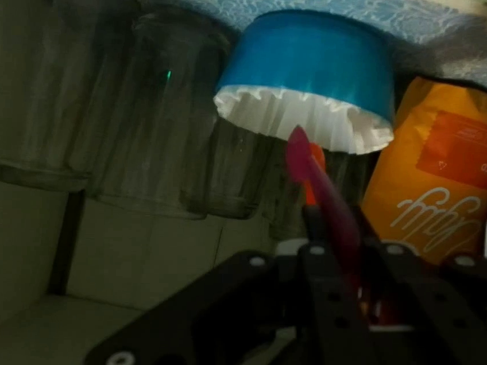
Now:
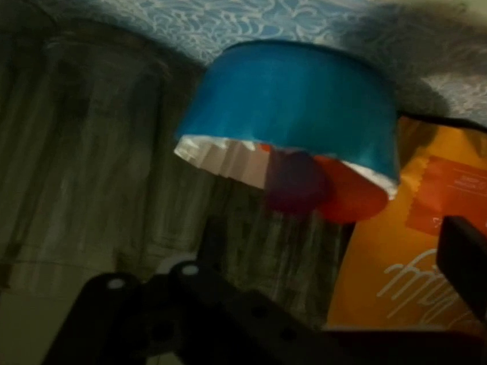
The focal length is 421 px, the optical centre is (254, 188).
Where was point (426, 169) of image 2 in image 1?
[435, 121]
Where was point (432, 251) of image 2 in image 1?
[437, 189]
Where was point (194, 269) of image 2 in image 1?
on the gripper
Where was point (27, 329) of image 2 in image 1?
[99, 264]
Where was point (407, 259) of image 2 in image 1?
[416, 195]
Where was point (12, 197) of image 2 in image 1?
[107, 145]
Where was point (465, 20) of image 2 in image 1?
[451, 4]
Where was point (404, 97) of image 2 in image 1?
[415, 63]
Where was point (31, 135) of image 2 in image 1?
[121, 96]
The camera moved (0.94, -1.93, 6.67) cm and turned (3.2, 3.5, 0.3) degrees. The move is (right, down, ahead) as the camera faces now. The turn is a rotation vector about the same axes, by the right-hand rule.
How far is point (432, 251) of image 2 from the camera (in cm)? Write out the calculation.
Match in image 1: (437, 189)
Lens distortion: small
Without the rotation = (437, 189) rotated by (-3.2, -3.5, -0.3) degrees = (408, 211)
Shift in y = 211 - 251 = -40 px
Pixels from centre = 211 - 188 = 23 px
Depth = (focal length × move down - pixels from centre × move ahead) / shift = (421 × (-1.93) - 23 × 6.67) / (-40) = (-812.53 - 153.41) / (-40) = -965.94 / (-40) = 24.1 cm
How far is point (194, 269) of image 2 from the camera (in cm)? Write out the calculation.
Match in image 1: it moves with the camera, so can't triangulate
Depth by eye ≈ 11.7 cm
